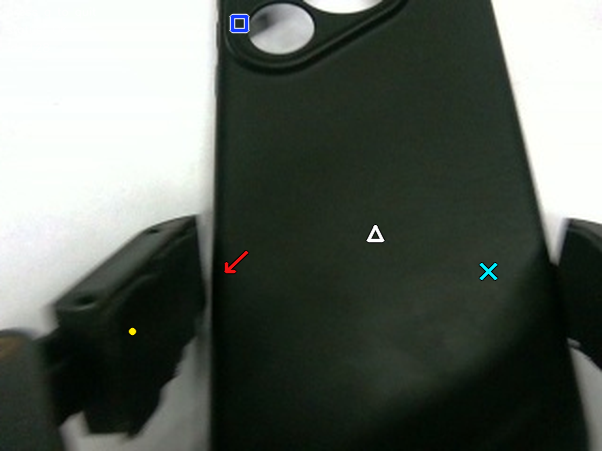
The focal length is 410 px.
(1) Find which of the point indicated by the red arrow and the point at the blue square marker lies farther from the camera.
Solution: the point at the blue square marker
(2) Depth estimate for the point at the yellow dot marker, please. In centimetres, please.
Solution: approx. 6.6 cm
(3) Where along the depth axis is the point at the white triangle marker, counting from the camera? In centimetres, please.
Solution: approx. 8.7 cm
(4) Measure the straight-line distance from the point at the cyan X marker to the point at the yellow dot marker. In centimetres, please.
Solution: approx. 6.8 cm
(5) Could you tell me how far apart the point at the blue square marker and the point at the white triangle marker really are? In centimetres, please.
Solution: approx. 6.9 cm
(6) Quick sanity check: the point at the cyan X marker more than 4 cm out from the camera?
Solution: yes
